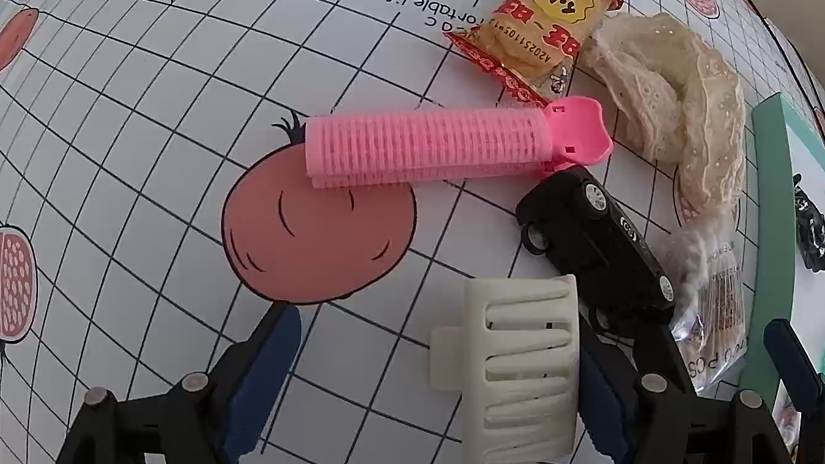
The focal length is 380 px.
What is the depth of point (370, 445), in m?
0.109
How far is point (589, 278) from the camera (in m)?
0.129
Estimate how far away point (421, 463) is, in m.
0.109
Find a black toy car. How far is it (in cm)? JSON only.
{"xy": [597, 243], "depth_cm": 12.3}
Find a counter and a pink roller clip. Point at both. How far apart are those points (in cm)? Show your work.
Counter: pixel (117, 81), depth ≈ 12.9 cm
Pink roller clip: pixel (454, 145), depth ≈ 13.0 cm
Offset across the image ≈ 16.0 cm
Depth offset = 13.0 − 12.9 = 0.1 cm
Straight-line distance = √(offset across the image² + depth offset²) = √(16.0² + 0.1²) = 16.0 cm
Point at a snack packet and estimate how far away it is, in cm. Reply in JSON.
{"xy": [545, 32], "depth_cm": 15.1}
